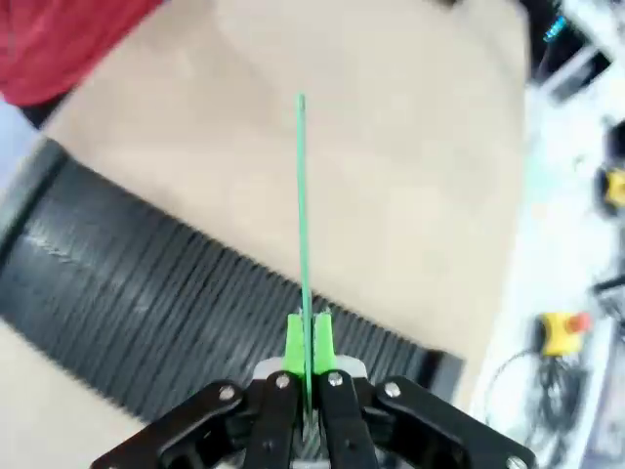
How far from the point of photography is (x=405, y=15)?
0.504m

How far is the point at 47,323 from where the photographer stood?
246 mm

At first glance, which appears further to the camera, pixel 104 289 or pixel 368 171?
pixel 368 171

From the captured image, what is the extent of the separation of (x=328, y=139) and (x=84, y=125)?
286 millimetres

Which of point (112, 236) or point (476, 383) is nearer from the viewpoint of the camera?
point (112, 236)

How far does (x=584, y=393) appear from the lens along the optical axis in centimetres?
54.0

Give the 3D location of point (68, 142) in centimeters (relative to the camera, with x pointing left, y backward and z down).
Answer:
(27.2, -32.0, -10.9)

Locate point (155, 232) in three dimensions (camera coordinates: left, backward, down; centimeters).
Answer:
(14.1, -29.8, -0.7)

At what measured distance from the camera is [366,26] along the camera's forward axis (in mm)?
470

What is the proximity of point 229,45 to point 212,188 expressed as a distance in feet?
0.683

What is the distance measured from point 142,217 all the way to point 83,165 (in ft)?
0.297

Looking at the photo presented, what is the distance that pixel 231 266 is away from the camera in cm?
30.7

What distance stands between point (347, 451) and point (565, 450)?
30.00 inches

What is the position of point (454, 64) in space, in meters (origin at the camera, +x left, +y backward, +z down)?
(-0.232, -0.496, -0.285)

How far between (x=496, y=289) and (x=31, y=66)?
0.689 m

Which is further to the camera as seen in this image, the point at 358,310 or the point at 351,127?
the point at 351,127

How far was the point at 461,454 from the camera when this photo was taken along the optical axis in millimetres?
74

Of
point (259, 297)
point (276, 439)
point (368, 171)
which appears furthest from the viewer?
point (368, 171)

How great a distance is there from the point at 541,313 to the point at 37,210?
0.808 meters

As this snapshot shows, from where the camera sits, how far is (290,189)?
1.202 ft

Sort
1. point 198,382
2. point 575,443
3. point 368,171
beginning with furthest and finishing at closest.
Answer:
point 575,443, point 368,171, point 198,382

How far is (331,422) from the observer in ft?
0.276

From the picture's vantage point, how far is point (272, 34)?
1.392ft
